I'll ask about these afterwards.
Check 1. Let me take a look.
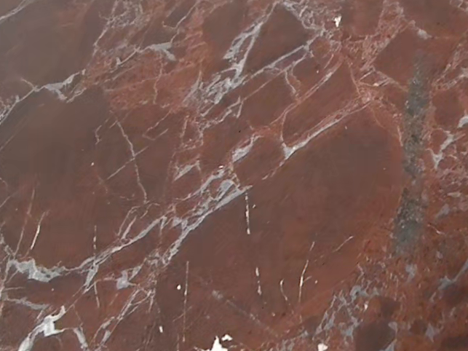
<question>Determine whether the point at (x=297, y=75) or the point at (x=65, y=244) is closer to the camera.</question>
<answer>the point at (x=297, y=75)</answer>
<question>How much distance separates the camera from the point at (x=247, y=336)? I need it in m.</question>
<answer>0.224 m</answer>
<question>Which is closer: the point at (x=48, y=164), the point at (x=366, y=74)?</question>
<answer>the point at (x=366, y=74)</answer>
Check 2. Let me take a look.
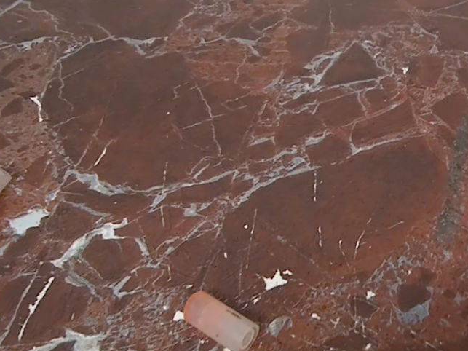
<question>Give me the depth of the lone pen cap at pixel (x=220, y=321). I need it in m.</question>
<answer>0.258 m</answer>
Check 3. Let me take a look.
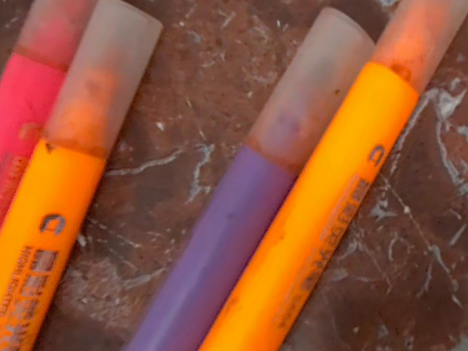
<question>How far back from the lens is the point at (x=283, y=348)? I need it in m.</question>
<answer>0.123 m</answer>
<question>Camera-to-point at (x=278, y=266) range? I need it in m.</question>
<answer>0.110 m</answer>
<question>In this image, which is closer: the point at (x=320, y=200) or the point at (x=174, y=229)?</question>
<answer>the point at (x=320, y=200)</answer>
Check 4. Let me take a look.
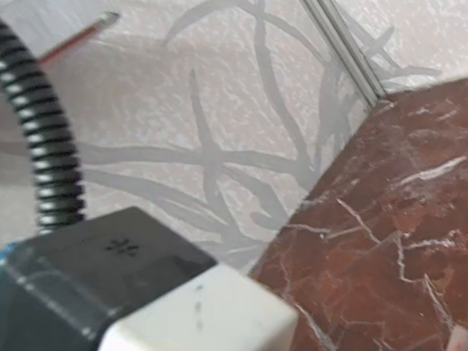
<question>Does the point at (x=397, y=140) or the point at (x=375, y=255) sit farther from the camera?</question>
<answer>the point at (x=397, y=140)</answer>
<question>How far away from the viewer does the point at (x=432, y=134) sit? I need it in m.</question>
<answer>0.598 m</answer>
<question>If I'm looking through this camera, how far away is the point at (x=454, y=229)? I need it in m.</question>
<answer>0.446 m</answer>
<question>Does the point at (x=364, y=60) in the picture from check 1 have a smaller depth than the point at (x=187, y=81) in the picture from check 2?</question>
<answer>yes</answer>
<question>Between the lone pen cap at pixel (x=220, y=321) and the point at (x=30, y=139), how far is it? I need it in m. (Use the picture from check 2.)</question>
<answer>0.198 m</answer>
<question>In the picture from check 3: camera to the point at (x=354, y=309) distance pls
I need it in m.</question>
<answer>0.117 m</answer>
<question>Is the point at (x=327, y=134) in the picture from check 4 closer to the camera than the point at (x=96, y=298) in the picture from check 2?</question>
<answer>no</answer>
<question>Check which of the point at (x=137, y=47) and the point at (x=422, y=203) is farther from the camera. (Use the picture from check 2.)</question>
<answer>the point at (x=137, y=47)</answer>
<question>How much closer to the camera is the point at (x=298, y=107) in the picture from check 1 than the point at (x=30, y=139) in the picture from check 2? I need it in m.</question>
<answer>0.127 m</answer>
